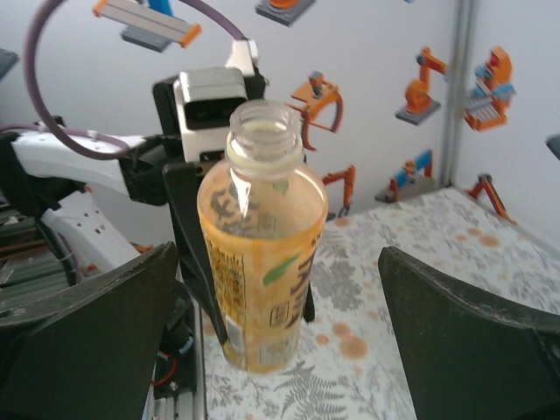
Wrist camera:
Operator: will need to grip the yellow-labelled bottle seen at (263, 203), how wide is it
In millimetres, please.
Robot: about 53 millimetres
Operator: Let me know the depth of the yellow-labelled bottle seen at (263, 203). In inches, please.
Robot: about 5.6 inches
